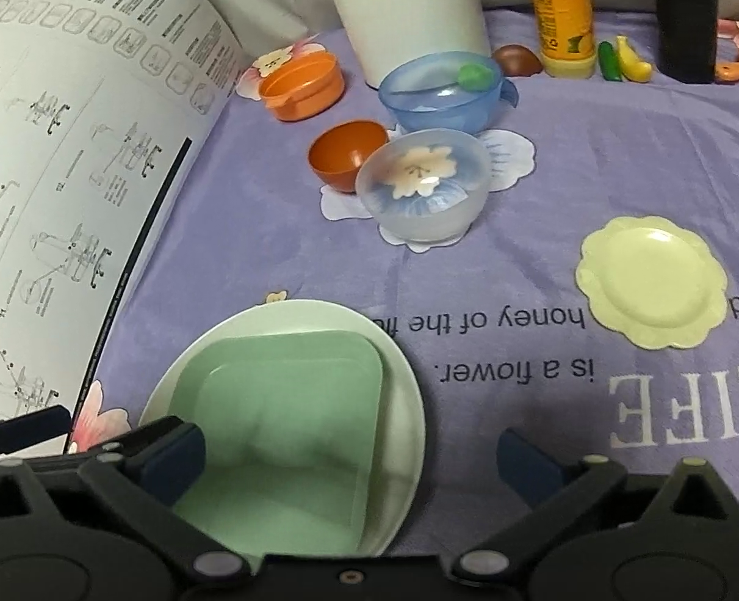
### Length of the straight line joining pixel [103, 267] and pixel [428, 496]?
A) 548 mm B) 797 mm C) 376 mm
C)

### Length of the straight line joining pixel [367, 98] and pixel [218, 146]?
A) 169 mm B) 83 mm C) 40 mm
A)

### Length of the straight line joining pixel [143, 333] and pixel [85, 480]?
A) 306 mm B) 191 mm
A)

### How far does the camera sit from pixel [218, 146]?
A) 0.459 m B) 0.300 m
A)

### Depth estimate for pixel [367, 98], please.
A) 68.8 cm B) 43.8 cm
B)

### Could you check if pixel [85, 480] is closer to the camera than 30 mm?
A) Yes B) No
B)

